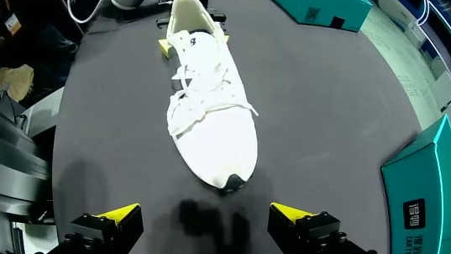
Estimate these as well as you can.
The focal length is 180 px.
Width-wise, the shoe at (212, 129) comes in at 3.4 in.
